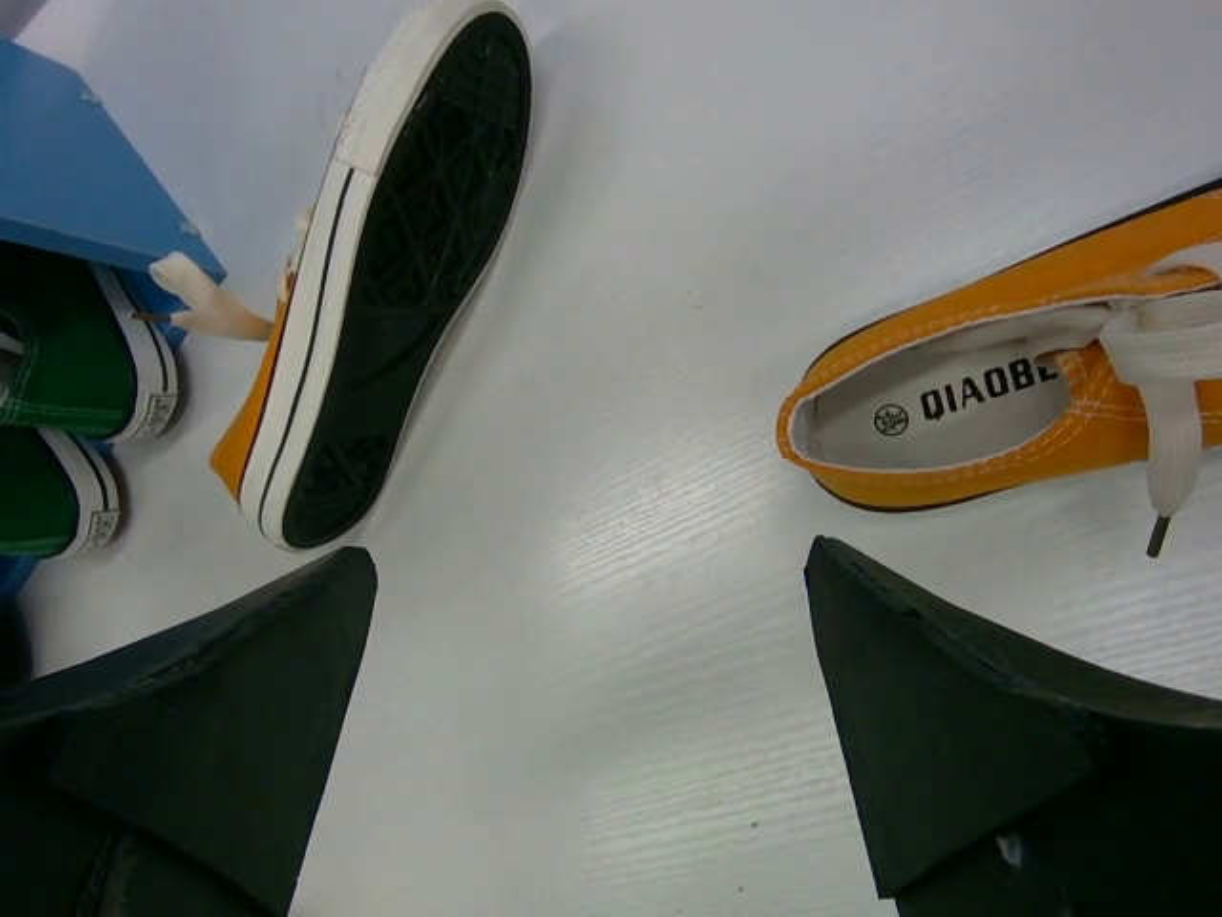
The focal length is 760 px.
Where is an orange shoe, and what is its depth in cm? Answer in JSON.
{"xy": [417, 195], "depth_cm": 27.9}
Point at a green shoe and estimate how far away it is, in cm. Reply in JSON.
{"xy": [96, 373], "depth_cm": 37.9}
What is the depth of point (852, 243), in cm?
27.8
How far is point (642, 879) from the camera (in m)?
0.311
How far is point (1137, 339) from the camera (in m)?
0.177
